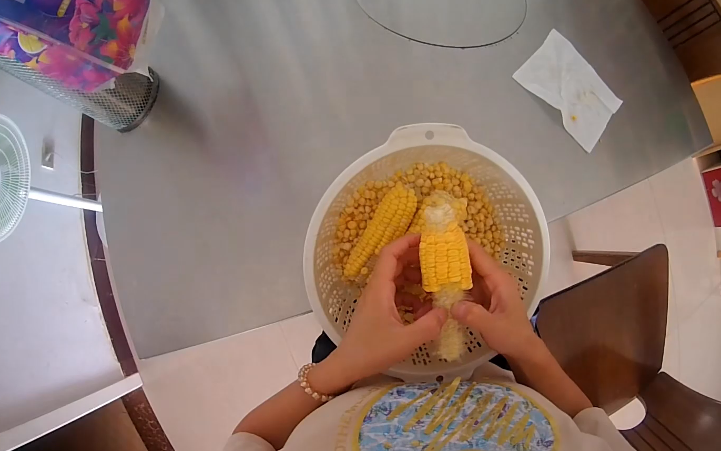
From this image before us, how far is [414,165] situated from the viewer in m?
0.360

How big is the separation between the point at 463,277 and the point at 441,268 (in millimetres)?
22

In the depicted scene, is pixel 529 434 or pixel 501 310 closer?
pixel 529 434

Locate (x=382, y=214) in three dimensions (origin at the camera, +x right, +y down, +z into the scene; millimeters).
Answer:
(23, -12, 332)

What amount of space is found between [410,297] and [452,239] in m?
0.087

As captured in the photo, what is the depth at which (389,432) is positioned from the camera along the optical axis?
0.651 feet

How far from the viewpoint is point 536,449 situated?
0.168 meters

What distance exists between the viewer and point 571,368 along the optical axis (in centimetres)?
55.4

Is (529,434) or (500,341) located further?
(500,341)

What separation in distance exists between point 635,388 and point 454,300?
2.480 feet

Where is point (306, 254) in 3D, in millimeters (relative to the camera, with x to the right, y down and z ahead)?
(-50, 26, 296)

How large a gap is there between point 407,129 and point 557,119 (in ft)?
0.858

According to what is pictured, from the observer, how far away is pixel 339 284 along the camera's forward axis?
37.5cm

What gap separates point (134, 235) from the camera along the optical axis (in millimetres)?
418

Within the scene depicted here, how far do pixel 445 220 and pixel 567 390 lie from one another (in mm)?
239

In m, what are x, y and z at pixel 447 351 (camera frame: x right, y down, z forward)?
(0.077, 0.113, 0.268)

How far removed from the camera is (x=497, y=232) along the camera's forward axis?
1.205 ft

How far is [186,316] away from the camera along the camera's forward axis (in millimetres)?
400

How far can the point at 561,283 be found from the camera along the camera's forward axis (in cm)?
99.1

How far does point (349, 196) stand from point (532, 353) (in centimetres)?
25.2
